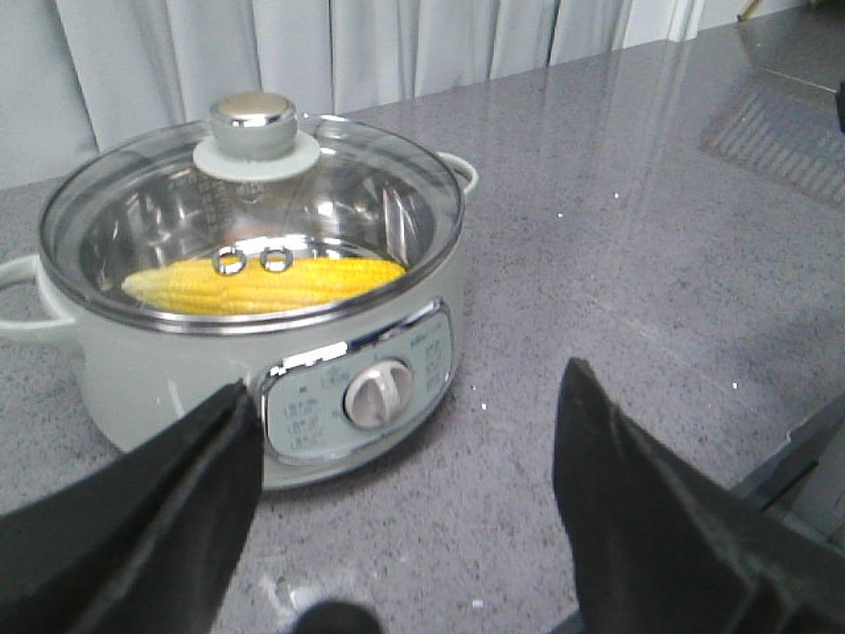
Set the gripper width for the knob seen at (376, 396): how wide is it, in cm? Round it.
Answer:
Roughly 4 centimeters.
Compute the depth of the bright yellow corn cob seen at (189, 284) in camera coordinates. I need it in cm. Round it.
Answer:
About 40 centimeters from the camera.
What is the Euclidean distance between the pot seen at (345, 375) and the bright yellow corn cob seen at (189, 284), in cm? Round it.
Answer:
roughly 14 centimeters
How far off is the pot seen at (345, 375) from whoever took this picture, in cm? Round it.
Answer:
Approximately 31 centimeters.
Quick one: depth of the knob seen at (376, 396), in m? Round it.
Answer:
That's 0.32 meters.
